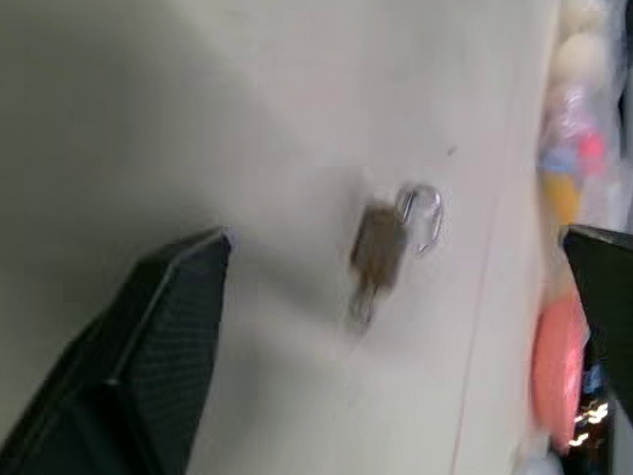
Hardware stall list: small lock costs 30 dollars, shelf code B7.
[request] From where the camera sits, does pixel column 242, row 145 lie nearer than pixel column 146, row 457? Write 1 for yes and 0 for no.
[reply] 0
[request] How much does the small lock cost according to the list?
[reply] The small lock costs 30 dollars.
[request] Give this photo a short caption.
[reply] Small padlock between gripper fingers
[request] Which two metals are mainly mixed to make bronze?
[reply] Copper and tin
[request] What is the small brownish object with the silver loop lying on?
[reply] A pale, flat surface
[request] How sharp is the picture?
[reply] The picture is quite blurry, with soft edges throughout.
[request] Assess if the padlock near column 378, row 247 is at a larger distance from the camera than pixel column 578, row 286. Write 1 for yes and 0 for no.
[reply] 1
